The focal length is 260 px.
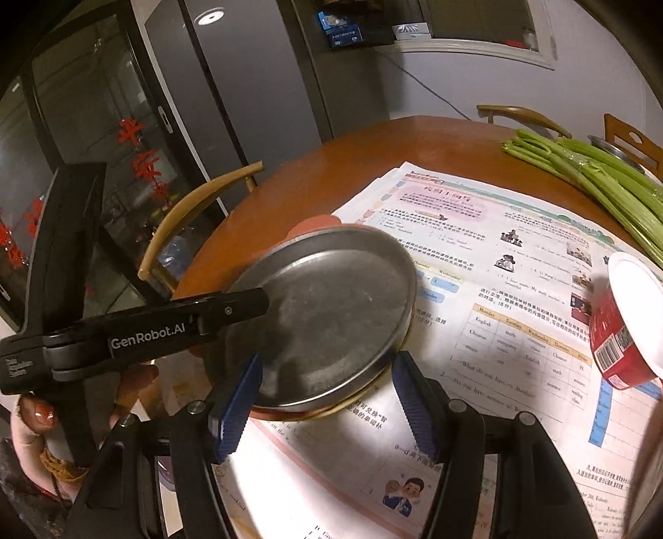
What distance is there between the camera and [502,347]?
13.7cm

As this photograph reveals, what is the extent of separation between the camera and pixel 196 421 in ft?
0.21

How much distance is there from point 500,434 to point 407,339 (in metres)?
0.10

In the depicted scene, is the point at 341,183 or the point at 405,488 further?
the point at 341,183

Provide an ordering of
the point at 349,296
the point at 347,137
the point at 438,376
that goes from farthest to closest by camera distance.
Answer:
the point at 347,137
the point at 349,296
the point at 438,376

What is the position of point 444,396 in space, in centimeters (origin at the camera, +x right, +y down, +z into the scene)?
(4.2, 3.9, 8.0)

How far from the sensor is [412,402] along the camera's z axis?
86 millimetres

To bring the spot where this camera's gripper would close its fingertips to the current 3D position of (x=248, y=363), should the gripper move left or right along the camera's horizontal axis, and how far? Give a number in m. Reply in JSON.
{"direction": "left", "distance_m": 0.036}

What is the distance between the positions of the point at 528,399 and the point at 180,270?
150.5cm

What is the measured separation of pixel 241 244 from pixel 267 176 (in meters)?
0.94

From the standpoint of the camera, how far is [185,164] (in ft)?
4.24

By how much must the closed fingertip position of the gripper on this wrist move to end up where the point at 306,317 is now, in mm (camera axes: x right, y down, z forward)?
(-16, -18, 37)

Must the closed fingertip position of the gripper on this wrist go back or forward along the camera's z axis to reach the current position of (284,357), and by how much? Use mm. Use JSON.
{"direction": "forward", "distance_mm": 21}

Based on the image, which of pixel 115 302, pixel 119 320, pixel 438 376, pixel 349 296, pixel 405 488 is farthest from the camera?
pixel 115 302

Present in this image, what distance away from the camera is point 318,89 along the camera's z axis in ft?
2.27

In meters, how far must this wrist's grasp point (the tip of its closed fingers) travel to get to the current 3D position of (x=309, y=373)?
0.02

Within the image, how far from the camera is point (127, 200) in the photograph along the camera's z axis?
3.442 feet

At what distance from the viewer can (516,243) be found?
19.1 centimetres

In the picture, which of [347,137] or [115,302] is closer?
[347,137]

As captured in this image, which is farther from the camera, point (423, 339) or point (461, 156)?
point (461, 156)

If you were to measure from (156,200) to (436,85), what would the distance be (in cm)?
169.9

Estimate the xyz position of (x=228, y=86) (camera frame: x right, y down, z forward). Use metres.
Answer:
(-0.419, -0.841, 0.742)

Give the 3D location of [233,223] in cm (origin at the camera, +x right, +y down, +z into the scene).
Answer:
(-13.4, -9.3, 33.4)

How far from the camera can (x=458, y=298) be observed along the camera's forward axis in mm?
172

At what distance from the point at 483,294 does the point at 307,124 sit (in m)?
0.85

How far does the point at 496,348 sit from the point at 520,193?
9.14 inches

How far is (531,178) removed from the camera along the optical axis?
0.849 ft
